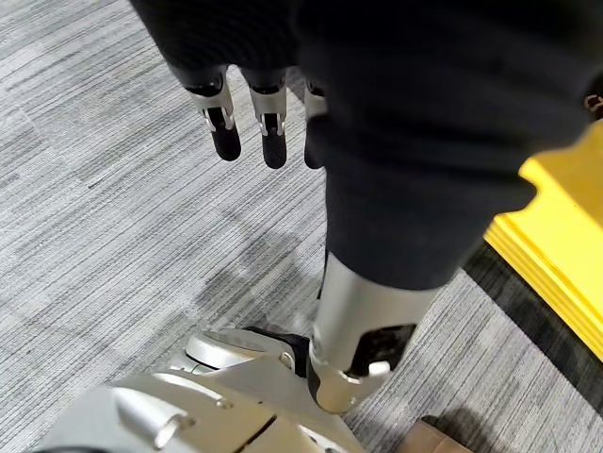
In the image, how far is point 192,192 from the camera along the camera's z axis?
1.842ft

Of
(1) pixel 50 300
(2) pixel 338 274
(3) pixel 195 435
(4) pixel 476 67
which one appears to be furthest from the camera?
(1) pixel 50 300

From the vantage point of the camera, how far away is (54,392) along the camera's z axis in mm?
436

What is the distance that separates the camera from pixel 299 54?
64mm

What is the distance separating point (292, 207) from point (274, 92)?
0.448 meters

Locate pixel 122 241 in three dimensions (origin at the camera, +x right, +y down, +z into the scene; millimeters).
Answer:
(-337, 12, 517)

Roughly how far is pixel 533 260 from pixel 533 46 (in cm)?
51.7

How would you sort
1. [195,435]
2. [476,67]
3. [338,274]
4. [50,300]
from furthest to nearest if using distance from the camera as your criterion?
[50,300] → [195,435] → [338,274] → [476,67]

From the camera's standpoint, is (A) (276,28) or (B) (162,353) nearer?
(A) (276,28)

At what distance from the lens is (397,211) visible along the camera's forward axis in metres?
0.068

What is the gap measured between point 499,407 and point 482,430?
0.182 ft

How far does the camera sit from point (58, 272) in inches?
19.21

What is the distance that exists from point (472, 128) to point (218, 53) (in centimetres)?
7.1

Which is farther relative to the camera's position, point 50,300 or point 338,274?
point 50,300

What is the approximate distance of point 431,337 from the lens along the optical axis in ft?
1.787

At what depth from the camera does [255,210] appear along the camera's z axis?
0.570 m

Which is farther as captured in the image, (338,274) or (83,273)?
(83,273)

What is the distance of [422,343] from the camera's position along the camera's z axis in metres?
0.539

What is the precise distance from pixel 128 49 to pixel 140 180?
32.2cm

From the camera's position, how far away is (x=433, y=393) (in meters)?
0.518

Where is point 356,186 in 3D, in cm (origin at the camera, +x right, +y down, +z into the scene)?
(1.1, -1.2, 6.8)

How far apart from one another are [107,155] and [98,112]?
100mm

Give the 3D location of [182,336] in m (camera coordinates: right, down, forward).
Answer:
(-0.216, 0.173, 0.486)
